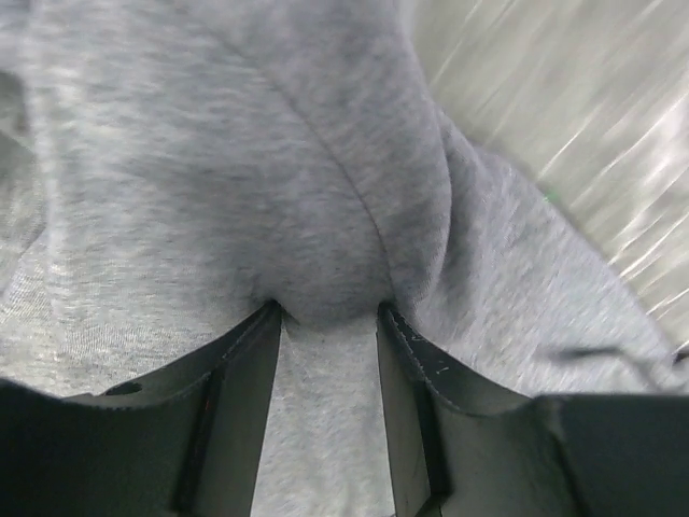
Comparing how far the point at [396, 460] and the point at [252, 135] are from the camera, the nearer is the point at [396, 460].
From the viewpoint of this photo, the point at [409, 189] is 148 mm away.
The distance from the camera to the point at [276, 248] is 149 mm.
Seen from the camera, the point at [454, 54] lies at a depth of 118 mm.
